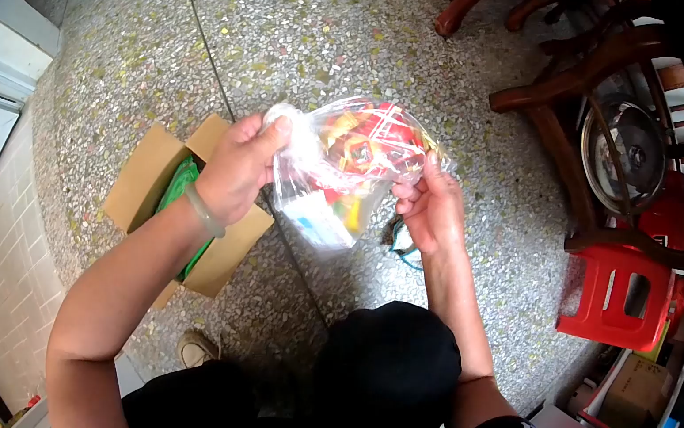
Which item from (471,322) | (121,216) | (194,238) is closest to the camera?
(194,238)

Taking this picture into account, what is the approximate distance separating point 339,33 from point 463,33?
0.378 m

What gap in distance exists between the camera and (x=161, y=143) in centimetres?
31.5

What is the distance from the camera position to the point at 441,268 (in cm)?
29.3

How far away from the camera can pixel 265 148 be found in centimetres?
23.2

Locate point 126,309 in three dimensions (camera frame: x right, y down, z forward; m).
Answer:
(-0.179, 0.077, 0.162)

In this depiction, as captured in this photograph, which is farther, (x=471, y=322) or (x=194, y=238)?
(x=471, y=322)

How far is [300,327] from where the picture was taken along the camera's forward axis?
526 mm

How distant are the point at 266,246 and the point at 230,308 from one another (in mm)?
154

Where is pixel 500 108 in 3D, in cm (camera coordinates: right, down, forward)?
(43.1, -29.0, 60.2)

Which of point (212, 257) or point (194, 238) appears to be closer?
point (194, 238)

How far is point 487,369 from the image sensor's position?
0.278 meters

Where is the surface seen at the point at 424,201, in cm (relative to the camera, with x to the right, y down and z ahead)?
(10.0, -1.6, 31.9)

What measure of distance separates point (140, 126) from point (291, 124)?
0.463 metres

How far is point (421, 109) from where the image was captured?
574 mm

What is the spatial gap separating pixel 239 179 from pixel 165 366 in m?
0.572

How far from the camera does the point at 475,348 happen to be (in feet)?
0.907

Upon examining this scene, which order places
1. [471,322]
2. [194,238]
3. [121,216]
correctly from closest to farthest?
[194,238] < [471,322] < [121,216]

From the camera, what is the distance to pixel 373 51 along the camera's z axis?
21.66 inches

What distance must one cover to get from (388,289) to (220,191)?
44.5 centimetres

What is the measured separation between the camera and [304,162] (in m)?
0.260

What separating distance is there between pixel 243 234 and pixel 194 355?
0.325 metres

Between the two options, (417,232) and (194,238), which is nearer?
(194,238)
